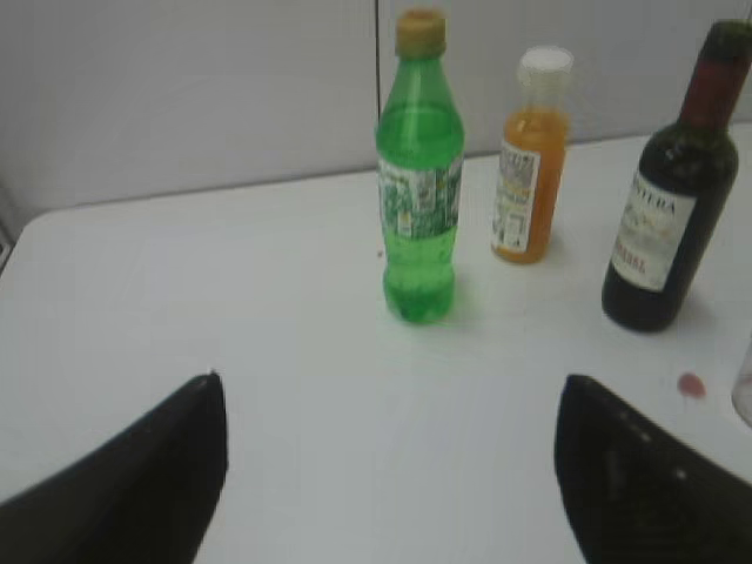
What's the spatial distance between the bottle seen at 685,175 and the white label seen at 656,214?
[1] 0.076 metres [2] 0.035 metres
[2]

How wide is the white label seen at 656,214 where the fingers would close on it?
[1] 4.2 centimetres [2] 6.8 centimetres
[1]

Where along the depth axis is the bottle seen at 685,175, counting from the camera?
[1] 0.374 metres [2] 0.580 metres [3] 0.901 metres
[1]

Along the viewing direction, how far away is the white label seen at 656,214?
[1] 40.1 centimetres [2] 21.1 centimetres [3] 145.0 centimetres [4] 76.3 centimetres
[1]

